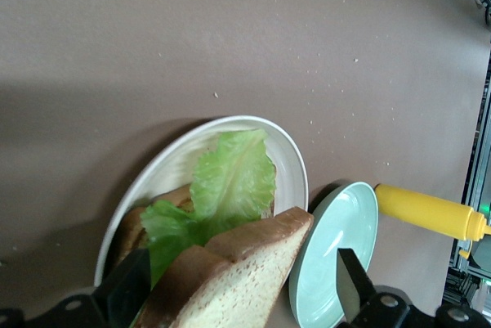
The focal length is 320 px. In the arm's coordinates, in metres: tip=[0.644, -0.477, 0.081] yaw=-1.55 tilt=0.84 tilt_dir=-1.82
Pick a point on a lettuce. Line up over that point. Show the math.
Lettuce: pixel (233, 186)
Where the gripper would land: (244, 254)
Offset right in the image ≈ 0.044 m (as if seen from straight overhead; perspective puts the point's pixel left of the landing spot)
Offset up in the image ≈ 0.005 m
Image right, in the arm's axes = (cos(yaw), sin(yaw)) = (cos(-1.55), sin(-1.55)) = (0.021, -1.000)
Image up, in the arm's axes = (-sin(yaw), cos(yaw)) = (1.000, 0.021)
Move = offset right · image right + offset up · image up = 0.044 · (0.021, -1.000) + 0.005 · (1.000, 0.021) = (0.006, -0.044) m
New position = tip + move = (0.644, -0.477) + (0.006, -0.044) = (0.650, -0.521) m
Distance to move = √(0.006² + (-0.044)²) = 0.044 m
Already lined up (within 0.02 m)? 0.044 ≥ 0.02, so no
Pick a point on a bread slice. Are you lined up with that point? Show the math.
Bread slice: pixel (225, 283)
Where the gripper would land: (244, 254)
Offset right in the image ≈ -0.019 m
Offset up in the image ≈ -0.002 m
Image right, in the arm's axes = (cos(yaw), sin(yaw)) = (cos(-1.55), sin(-1.55)) = (0.021, -1.000)
Image up, in the arm's axes = (-sin(yaw), cos(yaw)) = (1.000, 0.021)
Move = offset right · image right + offset up · image up = -0.019 · (0.021, -1.000) + (-0.002) · (1.000, 0.021) = (-0.002, 0.019) m
New position = tip + move = (0.644, -0.477) + (-0.002, 0.019) = (0.642, -0.458) m
Distance to move = √((-0.002)² + 0.019²) = 0.019 m
Lined up (within 0.02 m)? 0.019 < 0.02, so yes
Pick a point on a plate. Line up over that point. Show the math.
Plate: pixel (169, 172)
Where the gripper would land: (244, 254)
Offset right in the image ≈ 0.005 m (as if seen from straight overhead; perspective puts the point's pixel left of the landing spot)
Offset up in the image ≈ 0.024 m
Image right, in the arm's axes = (cos(yaw), sin(yaw)) = (cos(-1.55), sin(-1.55)) = (0.021, -1.000)
Image up, in the arm's axes = (-sin(yaw), cos(yaw)) = (1.000, 0.021)
Move = offset right · image right + offset up · image up = 0.005 · (0.021, -1.000) + 0.024 · (1.000, 0.021) = (0.024, -0.004) m
New position = tip + move = (0.644, -0.477) + (0.024, -0.004) = (0.668, -0.481) m
Distance to move = √(0.024² + (-0.004)²) = 0.024 m
Already lined up (within 0.02 m)? 0.024 ≥ 0.02, so no
